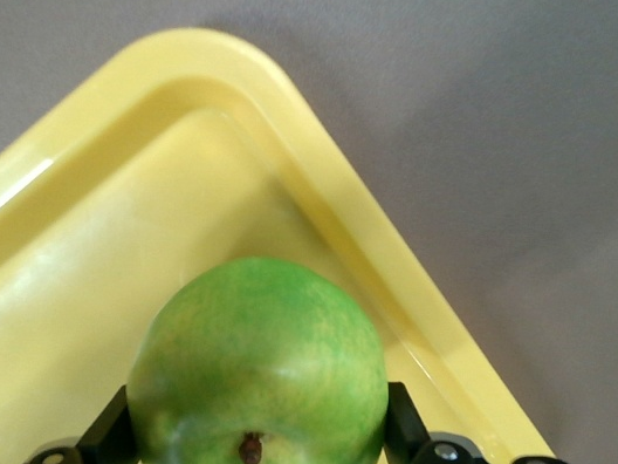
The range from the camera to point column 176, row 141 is 0.166 m.
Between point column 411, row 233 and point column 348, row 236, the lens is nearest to point column 348, row 236.
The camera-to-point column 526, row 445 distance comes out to 0.190 m.
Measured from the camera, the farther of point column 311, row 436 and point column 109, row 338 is point column 109, row 338.
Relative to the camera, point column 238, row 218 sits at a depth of 0.176 m.
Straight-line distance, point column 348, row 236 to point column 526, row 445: 0.121 m.
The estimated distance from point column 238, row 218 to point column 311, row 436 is 0.087 m.
